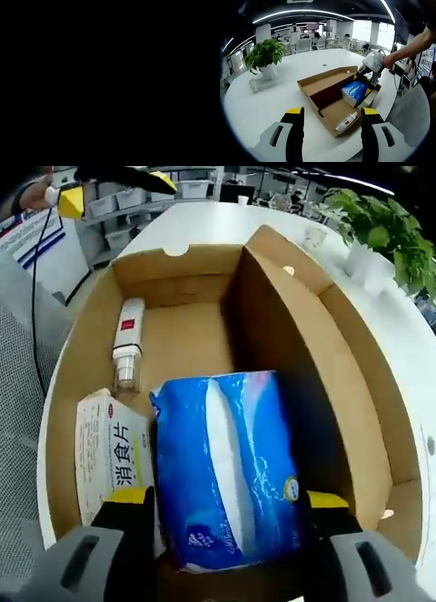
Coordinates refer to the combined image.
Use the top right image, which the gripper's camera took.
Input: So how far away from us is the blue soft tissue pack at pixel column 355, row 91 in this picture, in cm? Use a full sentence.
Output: From the viewpoint of this photo, the blue soft tissue pack at pixel column 355, row 91 is 30.2 cm away.
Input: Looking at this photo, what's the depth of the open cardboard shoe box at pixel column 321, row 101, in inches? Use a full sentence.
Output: The distance between the lens and the open cardboard shoe box at pixel column 321, row 101 is 10.9 in.
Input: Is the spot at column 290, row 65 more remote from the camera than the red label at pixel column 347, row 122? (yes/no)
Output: Yes
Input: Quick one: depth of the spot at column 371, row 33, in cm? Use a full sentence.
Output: From where the picture was taken, the spot at column 371, row 33 is about 373.0 cm away.
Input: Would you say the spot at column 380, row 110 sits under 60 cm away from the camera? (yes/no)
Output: Yes
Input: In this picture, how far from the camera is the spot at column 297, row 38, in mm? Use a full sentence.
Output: The spot at column 297, row 38 appears at a camera distance of 2072 mm.
